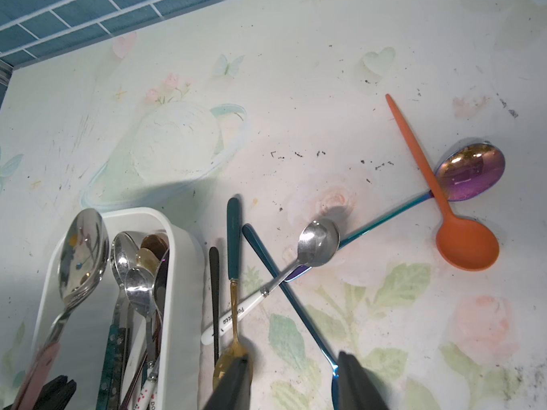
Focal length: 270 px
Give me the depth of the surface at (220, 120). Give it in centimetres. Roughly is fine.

Close to 36 centimetres.

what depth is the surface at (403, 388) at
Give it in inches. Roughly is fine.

It's roughly 8 inches from the lens.

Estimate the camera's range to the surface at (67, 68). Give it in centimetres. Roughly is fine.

The camera is 56 centimetres from the surface at (67, 68).

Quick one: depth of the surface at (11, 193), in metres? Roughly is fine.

Close to 0.51 metres.

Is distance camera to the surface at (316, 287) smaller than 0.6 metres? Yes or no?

Yes.

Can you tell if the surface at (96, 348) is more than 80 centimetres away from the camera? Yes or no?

No.

